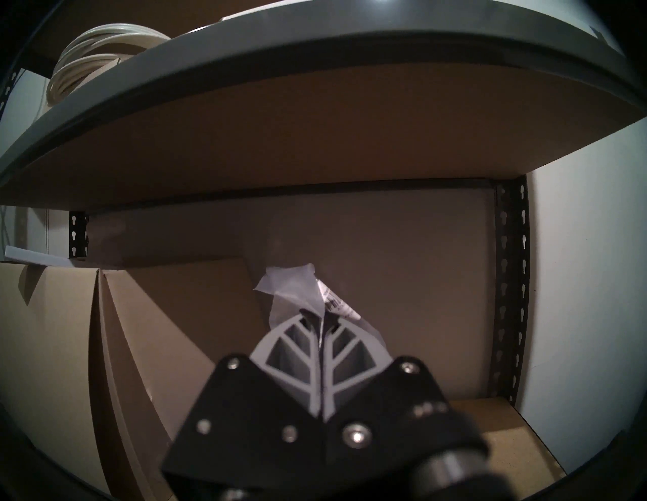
How far does point 148,396 lie from the point of view of this shot? about 16.4 cm
Estimate the distance from the camera to point 214,78. about 11.2 cm
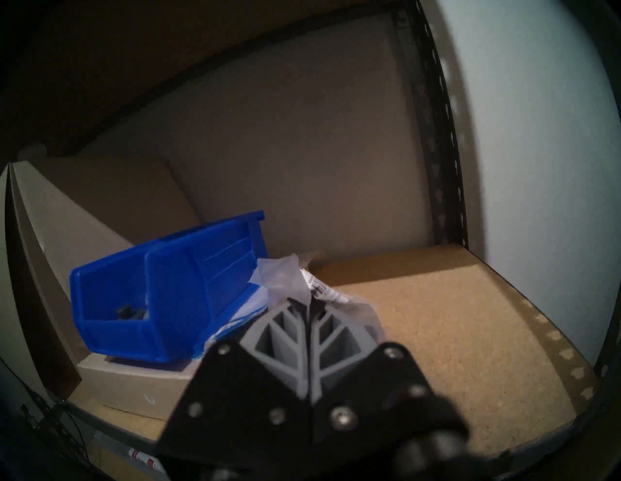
How far does point 140,201 lie from the point of view of this shot? about 30.2 cm
Estimate the distance from the camera to point 231,436. about 4.7 cm
